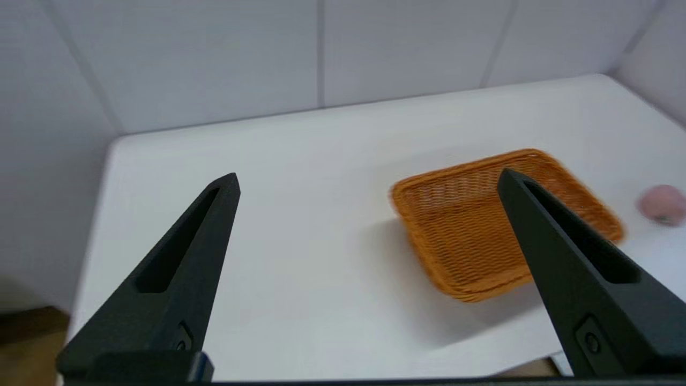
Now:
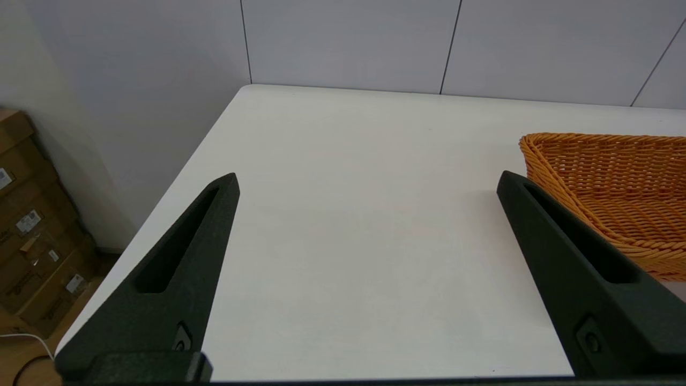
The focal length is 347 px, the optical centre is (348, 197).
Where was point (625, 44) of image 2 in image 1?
[471, 45]
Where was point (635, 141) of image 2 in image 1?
[476, 167]
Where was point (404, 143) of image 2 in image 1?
[298, 187]
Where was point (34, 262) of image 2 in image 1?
out of view
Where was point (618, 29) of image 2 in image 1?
[463, 35]
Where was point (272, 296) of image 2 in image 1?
out of view
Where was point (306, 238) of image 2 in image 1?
[229, 326]
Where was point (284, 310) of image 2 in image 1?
out of view
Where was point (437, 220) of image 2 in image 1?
[336, 271]
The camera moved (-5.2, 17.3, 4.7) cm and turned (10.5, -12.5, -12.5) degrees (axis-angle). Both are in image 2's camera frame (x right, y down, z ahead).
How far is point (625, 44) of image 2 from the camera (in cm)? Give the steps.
Match in image 1: (471, 45)
Lens distortion: small
With the camera's turn undone = (471, 45) rotated by (-10.5, 12.5, 12.5) degrees = (581, 142)
Parallax in y = 142 - 44 = 98 px
Pixels from centre = 142 - 197 = -55 px
Depth = (focal length * move down - pixels from centre * move ahead) / parallax = (347 * 17.3 - (-55) * 4.7) / 98 = (6003.1 - (-258.5)) / 98 = 6261.6 / 98 = 63.9 cm
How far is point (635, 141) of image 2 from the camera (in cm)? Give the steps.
Match in image 1: (476, 167)
Lens distortion: small
With the camera's turn undone = (476, 167) rotated by (-10.5, 12.5, 12.5) degrees = (569, 272)
Parallax in y = 272 - 141 = 131 px
Pixels from centre = 272 - 197 = 75 px
Depth = (focal length * move down - pixels from centre * move ahead) / parallax = (347 * 17.3 - 75 * 4.7) / 131 = (6003.1 - 352.5) / 131 = 5650.6 / 131 = 43.1 cm
